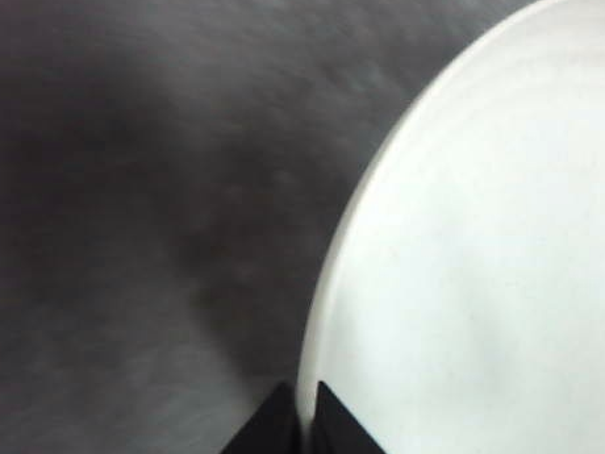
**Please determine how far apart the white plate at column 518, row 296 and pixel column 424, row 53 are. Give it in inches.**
7.4 inches

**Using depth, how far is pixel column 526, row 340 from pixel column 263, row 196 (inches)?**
5.4 inches

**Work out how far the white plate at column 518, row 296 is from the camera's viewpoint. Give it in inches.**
5.7 inches

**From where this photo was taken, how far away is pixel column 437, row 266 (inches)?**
5.1 inches

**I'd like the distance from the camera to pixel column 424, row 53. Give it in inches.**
11.8 inches

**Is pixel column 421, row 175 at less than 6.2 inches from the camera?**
Yes

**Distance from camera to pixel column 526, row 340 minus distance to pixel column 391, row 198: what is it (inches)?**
1.1 inches

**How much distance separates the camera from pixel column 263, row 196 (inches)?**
10.1 inches

